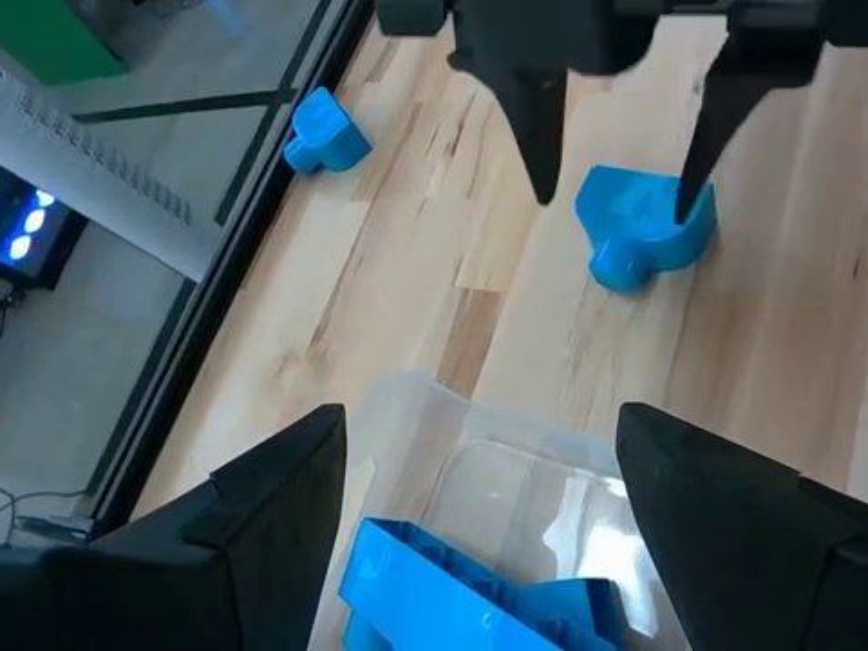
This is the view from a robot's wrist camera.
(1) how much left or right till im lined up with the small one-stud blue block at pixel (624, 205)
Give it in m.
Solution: Measured sideways from the fingers, the position of the small one-stud blue block at pixel (624, 205) is 0.089 m to the right.
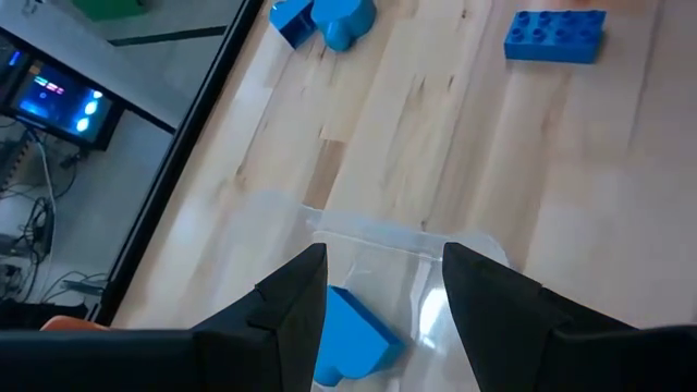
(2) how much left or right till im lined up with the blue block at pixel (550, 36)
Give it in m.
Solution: Measured sideways from the fingers, the position of the blue block at pixel (550, 36) is 0.142 m to the right.
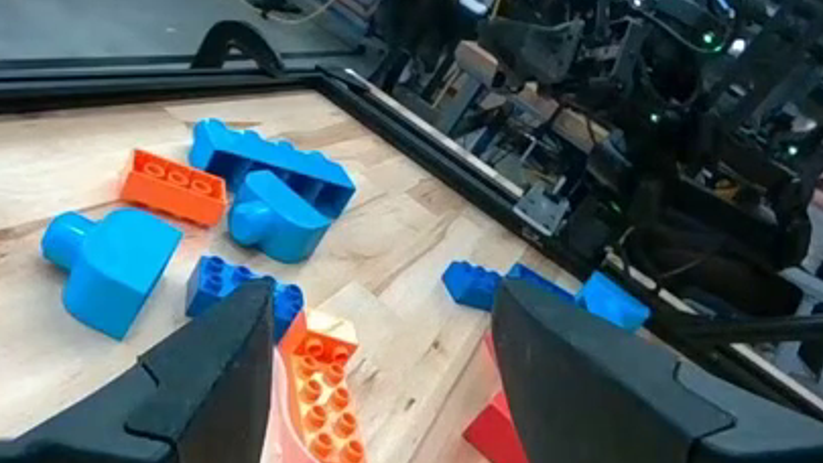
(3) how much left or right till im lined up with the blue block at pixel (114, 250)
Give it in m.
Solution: Measured sideways from the fingers, the position of the blue block at pixel (114, 250) is 0.100 m to the left.
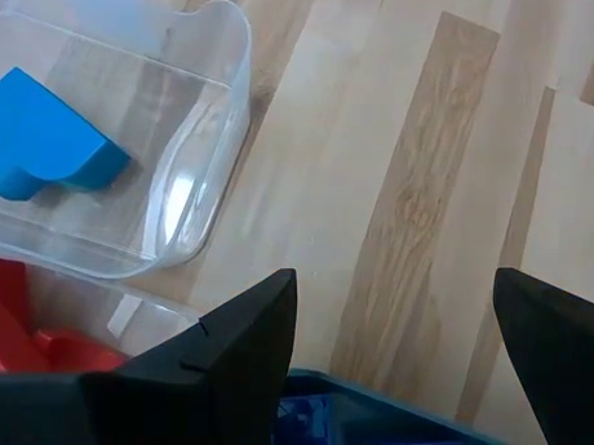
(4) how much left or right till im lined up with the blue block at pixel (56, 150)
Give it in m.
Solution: Measured sideways from the fingers, the position of the blue block at pixel (56, 150) is 0.166 m to the left.
